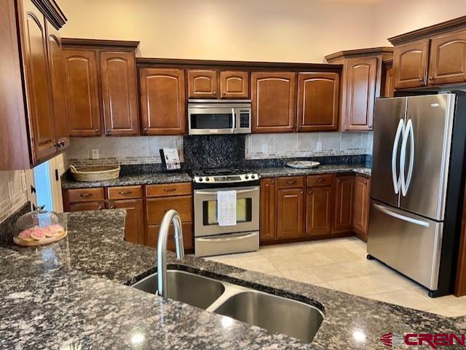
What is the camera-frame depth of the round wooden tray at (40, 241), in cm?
173.8
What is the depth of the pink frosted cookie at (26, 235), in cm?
175.2
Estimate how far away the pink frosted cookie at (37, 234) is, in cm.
178.7
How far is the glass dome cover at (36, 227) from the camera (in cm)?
183.6
